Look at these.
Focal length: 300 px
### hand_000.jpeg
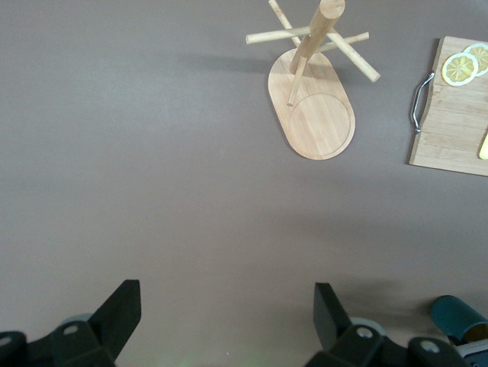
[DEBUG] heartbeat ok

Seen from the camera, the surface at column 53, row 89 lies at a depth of 58.6 cm.
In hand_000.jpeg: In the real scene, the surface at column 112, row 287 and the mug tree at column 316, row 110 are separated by 57.9 cm, point to point.
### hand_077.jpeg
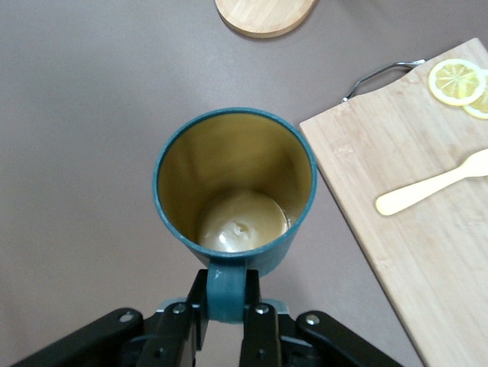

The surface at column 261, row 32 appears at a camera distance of 38.7 cm.
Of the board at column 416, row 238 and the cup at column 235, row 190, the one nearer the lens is the cup.
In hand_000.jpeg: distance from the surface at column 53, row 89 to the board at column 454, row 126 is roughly 79.2 cm
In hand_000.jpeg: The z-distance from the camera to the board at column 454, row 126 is 56.3 cm.
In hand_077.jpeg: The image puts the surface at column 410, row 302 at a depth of 31.6 cm.
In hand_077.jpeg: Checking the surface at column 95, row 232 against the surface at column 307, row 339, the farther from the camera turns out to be the surface at column 95, row 232.
